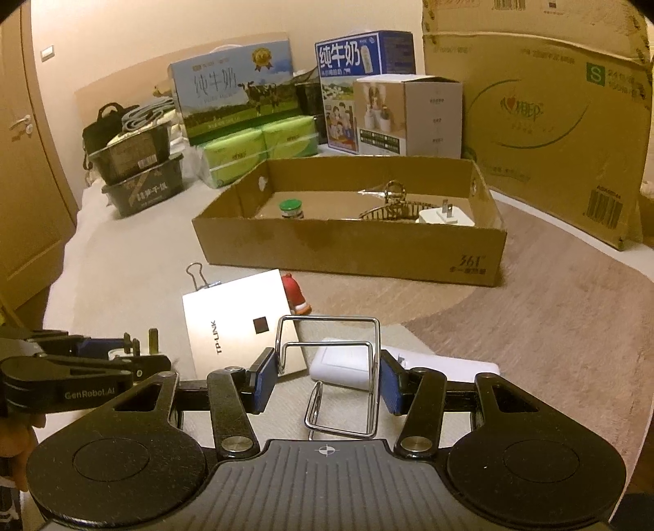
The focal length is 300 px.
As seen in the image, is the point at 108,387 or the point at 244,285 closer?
the point at 108,387

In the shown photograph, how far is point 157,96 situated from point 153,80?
6.62 inches

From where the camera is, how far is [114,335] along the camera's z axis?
282mm

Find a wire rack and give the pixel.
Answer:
(333,367)

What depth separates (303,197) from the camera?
47.6 centimetres

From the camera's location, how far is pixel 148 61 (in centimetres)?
110.4

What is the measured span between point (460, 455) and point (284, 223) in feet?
0.874

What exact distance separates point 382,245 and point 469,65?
1.196 ft

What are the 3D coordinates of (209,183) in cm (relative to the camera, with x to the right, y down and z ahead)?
(-25.1, -21.2, 59.8)

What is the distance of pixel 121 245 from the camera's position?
456 mm

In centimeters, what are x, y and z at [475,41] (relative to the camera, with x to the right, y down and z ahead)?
(23.1, -37.4, 32.0)

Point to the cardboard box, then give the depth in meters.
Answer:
[351, 249], 0.293 meters

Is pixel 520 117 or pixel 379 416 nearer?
pixel 379 416

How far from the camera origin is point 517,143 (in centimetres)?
36.7

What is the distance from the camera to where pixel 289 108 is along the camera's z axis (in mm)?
632

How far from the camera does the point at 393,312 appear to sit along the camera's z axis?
10.62 inches

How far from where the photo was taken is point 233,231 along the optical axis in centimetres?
31.6

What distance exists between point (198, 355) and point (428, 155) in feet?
1.376

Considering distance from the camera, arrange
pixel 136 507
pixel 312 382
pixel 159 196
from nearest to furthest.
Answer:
pixel 136 507, pixel 312 382, pixel 159 196
